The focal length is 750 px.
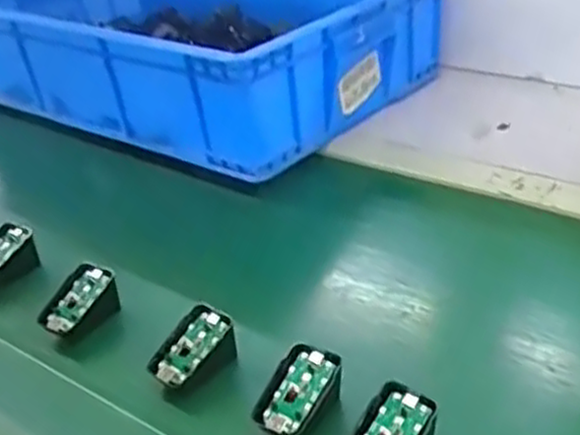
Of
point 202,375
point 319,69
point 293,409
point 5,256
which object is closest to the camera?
point 293,409

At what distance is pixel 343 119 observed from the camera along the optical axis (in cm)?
90.1

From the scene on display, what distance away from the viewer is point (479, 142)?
84.5 cm

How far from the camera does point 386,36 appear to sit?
0.91 metres

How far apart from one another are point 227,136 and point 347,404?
36.7 cm

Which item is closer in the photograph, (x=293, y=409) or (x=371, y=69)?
(x=293, y=409)

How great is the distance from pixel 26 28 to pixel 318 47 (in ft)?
1.39

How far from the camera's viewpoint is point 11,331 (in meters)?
0.64

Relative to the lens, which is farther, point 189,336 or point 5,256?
point 5,256

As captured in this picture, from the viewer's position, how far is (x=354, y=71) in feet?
2.99

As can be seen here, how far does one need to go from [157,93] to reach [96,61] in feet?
0.29

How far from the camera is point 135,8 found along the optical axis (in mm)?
1406

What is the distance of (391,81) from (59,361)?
0.54m

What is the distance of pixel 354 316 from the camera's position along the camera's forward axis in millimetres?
625

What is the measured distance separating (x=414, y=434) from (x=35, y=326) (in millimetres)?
338

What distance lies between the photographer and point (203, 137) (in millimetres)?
836

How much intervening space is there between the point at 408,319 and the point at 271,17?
28.53 inches

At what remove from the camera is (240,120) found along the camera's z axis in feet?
2.66

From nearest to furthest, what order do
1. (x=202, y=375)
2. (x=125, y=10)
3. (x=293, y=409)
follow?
(x=293, y=409), (x=202, y=375), (x=125, y=10)

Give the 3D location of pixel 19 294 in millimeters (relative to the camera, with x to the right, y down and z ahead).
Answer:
(-263, 76, 745)

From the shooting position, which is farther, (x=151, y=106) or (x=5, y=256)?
(x=151, y=106)

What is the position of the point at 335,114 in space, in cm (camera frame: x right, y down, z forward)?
(5.3, -11.9, 88.3)

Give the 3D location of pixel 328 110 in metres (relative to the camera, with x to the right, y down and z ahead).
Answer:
(0.044, -0.122, 0.869)
